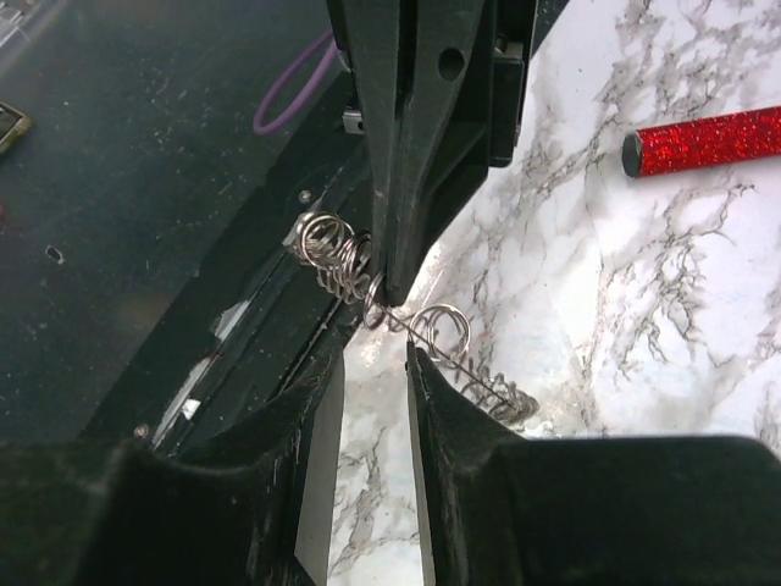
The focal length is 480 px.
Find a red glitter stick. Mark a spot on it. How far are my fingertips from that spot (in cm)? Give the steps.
Where the fingertips would meet: at (374, 359), depth ≈ 14.9 cm
Red glitter stick: at (747, 134), depth ≈ 37.1 cm
Ahead = object depth - fingertip depth = 37.1 - 14.9 = 22.2 cm
Right of the fingertips ≈ 28.3 cm
Down from the fingertips ≈ -14.5 cm
Total distance = √(ahead² + right² + down²) = √(22.2² + 28.3² + (-14.5)²) = 38.8 cm
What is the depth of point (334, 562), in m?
0.342
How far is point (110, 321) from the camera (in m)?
0.418
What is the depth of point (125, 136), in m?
0.480
